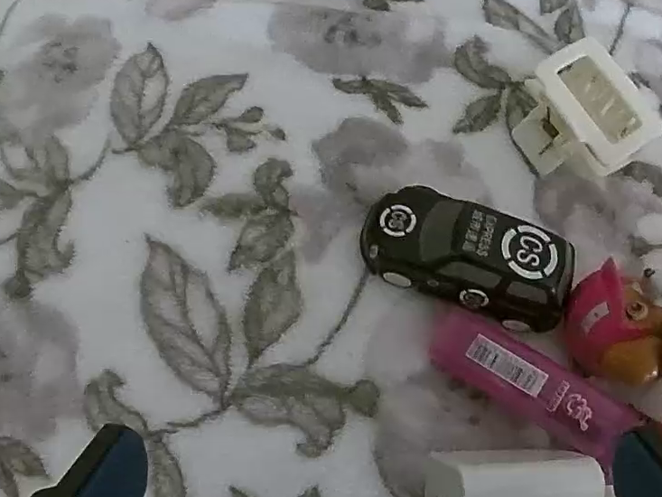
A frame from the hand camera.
(1) Locate the black toy car first; is the white clip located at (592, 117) on its left or right side in the image?
Solution: right
(2) The gripper's maximum opening is 60 millimetres. Is the black toy car too wide to go between the fingers?
Solution: no
(3) Relative to the photo, should the black toy car be pushed down or up so it arrives at the white clip?
Solution: up
